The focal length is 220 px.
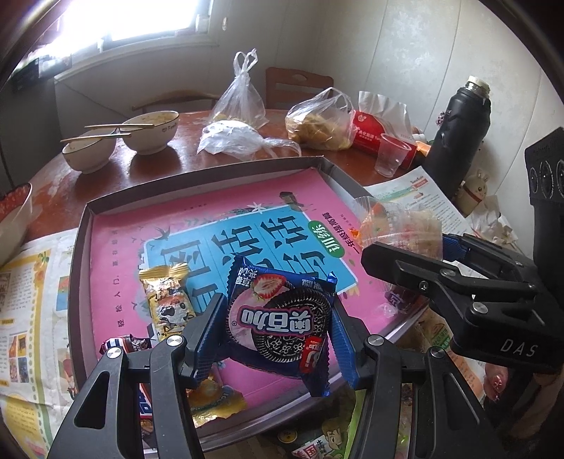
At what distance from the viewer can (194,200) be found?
224 mm

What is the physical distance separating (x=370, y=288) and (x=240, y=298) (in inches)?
5.21

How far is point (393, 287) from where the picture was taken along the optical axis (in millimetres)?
158

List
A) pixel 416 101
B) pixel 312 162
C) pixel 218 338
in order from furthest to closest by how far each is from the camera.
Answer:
pixel 416 101 > pixel 312 162 > pixel 218 338

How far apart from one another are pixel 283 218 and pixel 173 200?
123 millimetres

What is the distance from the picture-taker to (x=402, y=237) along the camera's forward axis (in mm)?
114

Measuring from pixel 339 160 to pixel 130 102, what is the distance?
1.123 meters

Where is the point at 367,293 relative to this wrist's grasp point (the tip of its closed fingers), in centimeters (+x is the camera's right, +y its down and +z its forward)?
(8.1, 1.2, 5.0)

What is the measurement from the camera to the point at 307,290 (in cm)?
10.5

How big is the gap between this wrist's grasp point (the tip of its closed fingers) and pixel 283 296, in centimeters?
2.8

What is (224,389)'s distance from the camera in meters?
0.100

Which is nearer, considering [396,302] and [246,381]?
[246,381]

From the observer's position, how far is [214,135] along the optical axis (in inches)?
11.55

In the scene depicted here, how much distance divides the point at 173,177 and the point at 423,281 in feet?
0.763

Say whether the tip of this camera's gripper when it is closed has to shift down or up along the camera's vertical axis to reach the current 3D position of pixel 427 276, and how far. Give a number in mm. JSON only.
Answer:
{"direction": "up", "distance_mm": 19}

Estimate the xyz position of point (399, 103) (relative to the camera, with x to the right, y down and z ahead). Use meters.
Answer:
(0.288, -0.327, 0.378)

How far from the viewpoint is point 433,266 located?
8.4cm

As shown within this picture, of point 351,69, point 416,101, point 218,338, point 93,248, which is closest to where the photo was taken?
point 218,338

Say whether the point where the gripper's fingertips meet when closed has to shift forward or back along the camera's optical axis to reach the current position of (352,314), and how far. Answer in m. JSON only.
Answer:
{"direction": "forward", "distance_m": 0.034}

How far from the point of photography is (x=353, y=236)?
226mm

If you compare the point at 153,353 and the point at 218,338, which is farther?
the point at 218,338

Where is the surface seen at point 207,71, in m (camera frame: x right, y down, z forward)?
(-0.379, -0.918, 0.868)

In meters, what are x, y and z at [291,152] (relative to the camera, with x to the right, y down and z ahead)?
(0.019, -0.128, 0.295)

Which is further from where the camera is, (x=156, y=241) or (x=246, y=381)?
(x=156, y=241)

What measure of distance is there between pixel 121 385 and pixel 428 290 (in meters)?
0.129

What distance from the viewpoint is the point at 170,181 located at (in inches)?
8.14

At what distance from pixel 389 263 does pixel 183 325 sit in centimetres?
12.5
